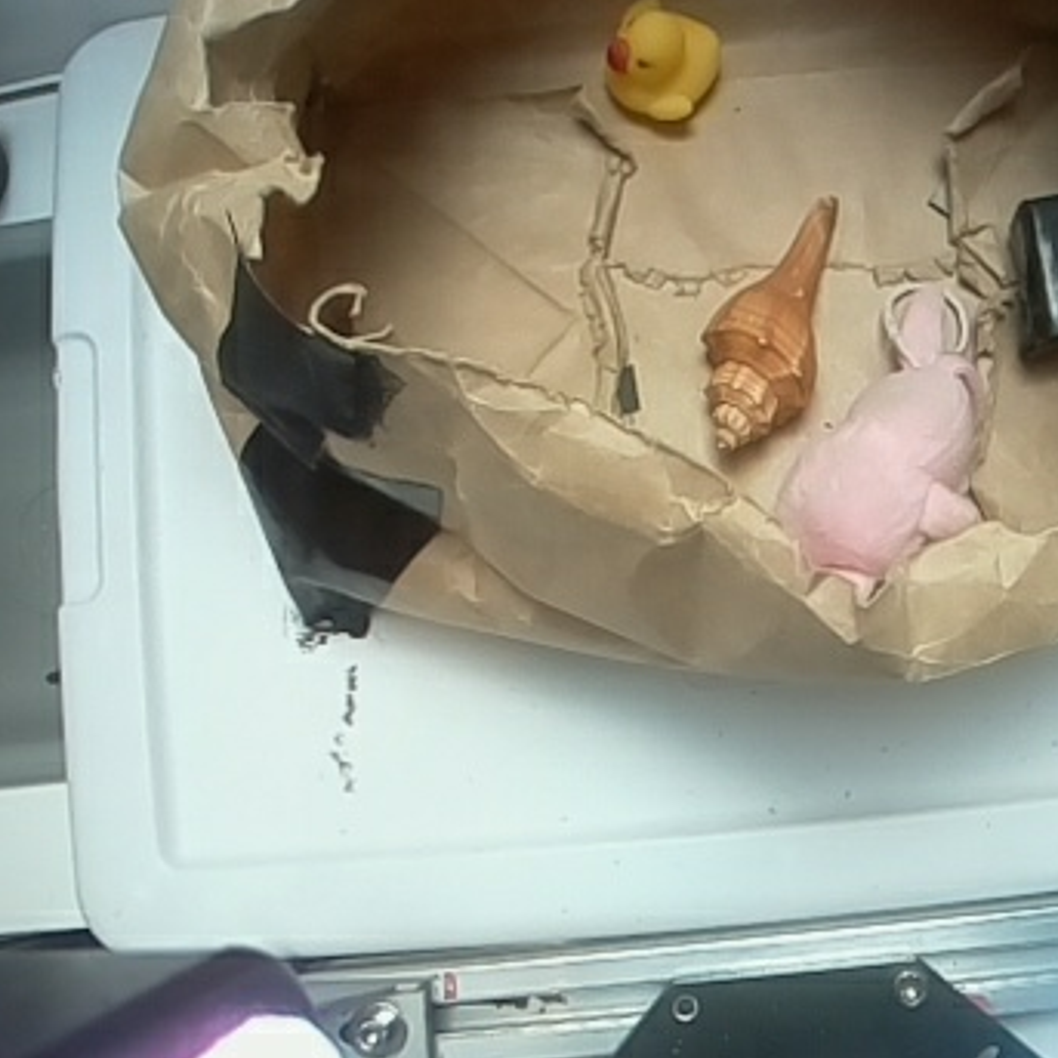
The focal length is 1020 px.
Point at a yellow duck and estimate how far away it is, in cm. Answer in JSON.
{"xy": [661, 60], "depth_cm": 28.3}
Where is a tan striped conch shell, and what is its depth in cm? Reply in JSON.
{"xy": [772, 337], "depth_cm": 26.9}
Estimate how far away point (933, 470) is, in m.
0.262
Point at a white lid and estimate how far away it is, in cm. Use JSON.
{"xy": [670, 794], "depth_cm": 28.8}
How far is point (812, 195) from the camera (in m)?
0.297
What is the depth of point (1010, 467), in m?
0.287
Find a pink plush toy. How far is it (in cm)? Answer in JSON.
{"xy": [880, 461], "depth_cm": 25.9}
